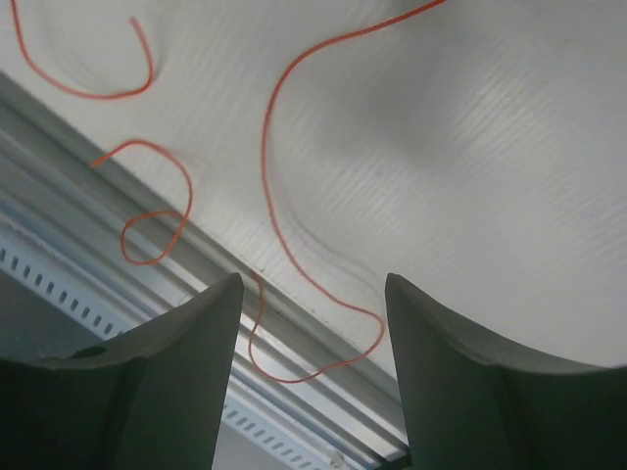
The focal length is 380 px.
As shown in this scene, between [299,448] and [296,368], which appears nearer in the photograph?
[296,368]

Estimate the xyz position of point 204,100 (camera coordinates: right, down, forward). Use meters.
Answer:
(-0.060, -0.076, 0.206)

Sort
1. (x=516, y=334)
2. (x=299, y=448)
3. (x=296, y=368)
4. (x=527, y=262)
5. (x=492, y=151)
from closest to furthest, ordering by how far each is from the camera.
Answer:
(x=492, y=151)
(x=527, y=262)
(x=516, y=334)
(x=296, y=368)
(x=299, y=448)

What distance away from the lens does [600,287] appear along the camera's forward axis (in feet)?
0.686

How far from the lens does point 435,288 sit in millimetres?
233

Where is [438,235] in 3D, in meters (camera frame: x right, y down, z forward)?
(0.070, -0.003, 0.215)

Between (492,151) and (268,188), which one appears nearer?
(492,151)

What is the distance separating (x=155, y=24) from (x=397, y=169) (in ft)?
0.474

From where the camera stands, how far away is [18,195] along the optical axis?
27.0 cm

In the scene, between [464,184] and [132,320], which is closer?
[464,184]

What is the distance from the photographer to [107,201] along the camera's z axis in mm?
256

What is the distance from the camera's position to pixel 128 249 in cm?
27.2

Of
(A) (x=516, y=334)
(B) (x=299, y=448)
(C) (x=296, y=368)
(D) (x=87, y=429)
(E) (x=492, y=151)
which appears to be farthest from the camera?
(B) (x=299, y=448)

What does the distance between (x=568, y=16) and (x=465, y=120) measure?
0.054m

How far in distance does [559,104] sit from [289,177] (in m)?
0.136

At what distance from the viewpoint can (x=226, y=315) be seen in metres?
0.123

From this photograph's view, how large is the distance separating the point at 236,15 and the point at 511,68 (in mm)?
129

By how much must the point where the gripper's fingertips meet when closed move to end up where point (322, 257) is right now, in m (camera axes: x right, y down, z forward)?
(0.006, -0.007, 0.090)

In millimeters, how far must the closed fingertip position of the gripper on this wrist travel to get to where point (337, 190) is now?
81

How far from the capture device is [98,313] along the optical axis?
12.41 inches

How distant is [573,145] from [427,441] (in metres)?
0.157

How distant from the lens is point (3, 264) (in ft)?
1.020

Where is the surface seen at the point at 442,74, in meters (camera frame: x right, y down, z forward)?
(0.059, -0.076, 0.175)

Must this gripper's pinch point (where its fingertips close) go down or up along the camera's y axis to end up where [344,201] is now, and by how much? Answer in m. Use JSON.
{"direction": "up", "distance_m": 0.040}

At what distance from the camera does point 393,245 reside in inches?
8.84

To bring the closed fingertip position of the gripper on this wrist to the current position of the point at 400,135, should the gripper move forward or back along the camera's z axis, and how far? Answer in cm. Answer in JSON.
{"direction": "forward", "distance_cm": 4.3}

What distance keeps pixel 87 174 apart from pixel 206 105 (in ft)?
0.340
